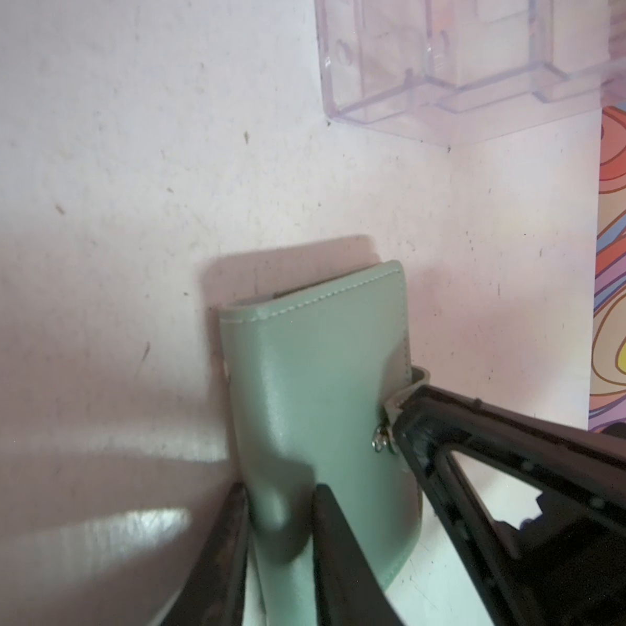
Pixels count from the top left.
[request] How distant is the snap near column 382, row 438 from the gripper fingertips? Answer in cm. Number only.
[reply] 4.4
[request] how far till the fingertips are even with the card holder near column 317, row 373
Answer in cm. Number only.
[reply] 1.7
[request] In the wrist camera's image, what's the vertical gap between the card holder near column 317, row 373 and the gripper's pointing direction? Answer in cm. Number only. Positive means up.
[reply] 2.9
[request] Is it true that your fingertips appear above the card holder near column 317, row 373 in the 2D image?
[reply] no
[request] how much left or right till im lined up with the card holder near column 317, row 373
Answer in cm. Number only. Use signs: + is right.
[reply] 1.2
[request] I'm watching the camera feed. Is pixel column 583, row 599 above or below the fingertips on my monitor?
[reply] below
